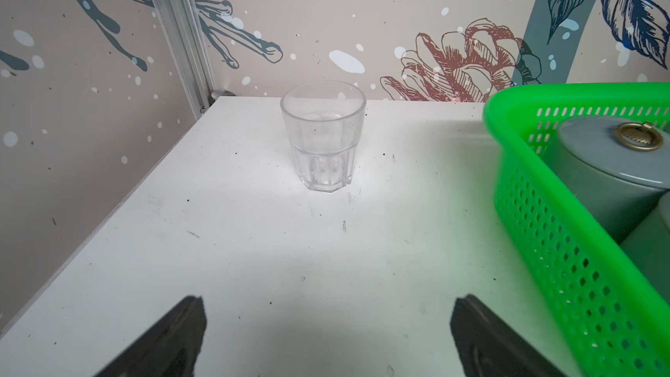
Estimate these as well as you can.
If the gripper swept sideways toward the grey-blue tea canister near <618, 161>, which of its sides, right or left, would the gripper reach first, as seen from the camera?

left

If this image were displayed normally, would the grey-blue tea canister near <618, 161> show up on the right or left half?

right

